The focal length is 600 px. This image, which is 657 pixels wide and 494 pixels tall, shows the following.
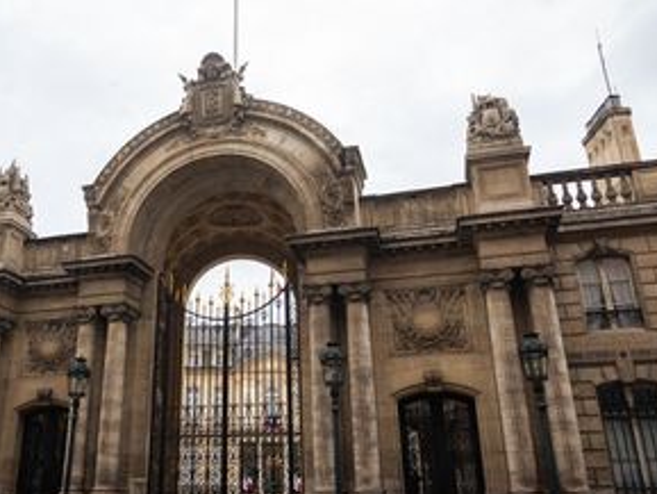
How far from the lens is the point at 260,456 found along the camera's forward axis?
17414mm

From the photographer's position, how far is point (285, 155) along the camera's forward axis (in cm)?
1723

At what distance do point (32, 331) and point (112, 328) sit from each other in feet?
10.5

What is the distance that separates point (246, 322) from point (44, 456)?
7.08 meters

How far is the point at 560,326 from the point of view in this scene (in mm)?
14929

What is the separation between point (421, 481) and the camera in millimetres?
14666

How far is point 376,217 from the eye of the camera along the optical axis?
1676 cm

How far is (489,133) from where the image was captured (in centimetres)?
1635

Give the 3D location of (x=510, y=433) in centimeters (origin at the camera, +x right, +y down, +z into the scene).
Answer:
(390, 410, 1361)

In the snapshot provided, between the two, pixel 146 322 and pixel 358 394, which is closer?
pixel 358 394

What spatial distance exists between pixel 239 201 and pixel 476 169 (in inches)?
293

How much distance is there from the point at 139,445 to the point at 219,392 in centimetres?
365

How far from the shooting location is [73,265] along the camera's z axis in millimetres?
16772

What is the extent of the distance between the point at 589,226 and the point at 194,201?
1113 centimetres

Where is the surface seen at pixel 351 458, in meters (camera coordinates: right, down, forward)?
(0.48, 5.05, 14.33)

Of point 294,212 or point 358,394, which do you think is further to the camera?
point 294,212

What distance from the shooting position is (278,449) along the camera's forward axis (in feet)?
54.9

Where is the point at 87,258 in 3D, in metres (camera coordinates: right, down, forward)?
(-7.05, 0.33, 16.81)

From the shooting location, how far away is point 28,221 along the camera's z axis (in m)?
18.9

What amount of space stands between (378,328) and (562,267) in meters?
4.76
